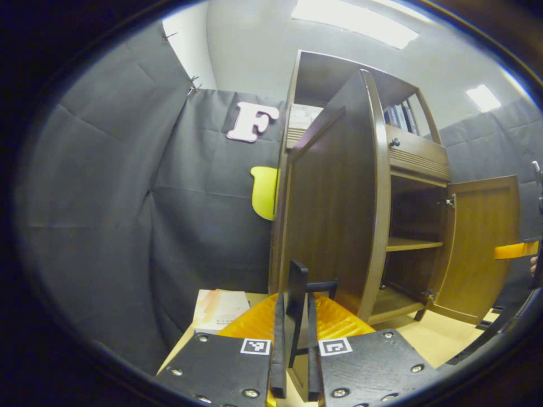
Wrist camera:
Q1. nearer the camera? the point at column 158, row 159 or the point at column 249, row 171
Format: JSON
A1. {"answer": "point at column 158, row 159"}

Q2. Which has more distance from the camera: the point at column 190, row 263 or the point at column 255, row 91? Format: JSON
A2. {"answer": "point at column 255, row 91"}

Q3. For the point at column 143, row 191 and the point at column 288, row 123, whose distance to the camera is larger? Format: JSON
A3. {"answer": "point at column 143, row 191"}

